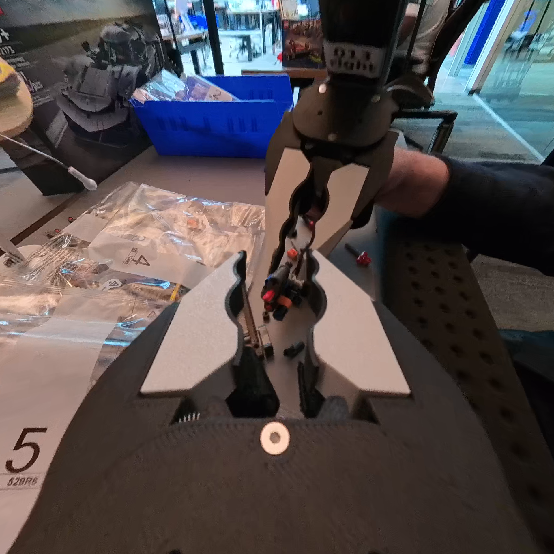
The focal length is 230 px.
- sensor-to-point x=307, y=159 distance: 19 cm
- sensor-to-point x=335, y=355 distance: 7 cm
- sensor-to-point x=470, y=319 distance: 22 cm
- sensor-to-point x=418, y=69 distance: 149 cm
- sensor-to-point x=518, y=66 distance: 299 cm
